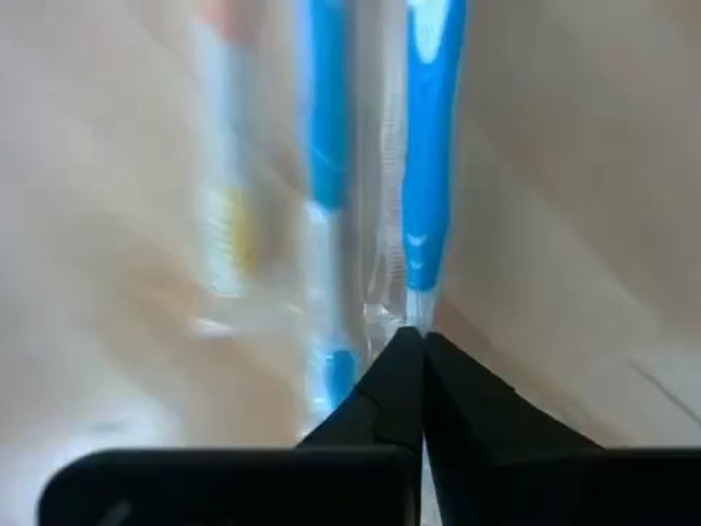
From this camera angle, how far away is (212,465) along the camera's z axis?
1.40 inches

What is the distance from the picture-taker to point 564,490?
0.040m

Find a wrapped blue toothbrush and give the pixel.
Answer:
[427,174]

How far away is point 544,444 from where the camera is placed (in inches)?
2.29

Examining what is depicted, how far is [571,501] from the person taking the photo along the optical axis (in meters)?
0.039

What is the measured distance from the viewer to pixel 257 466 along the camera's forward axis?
0.116 ft

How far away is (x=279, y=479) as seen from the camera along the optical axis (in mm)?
36

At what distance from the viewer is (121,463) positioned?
0.117 feet

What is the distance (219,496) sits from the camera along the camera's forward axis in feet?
0.119
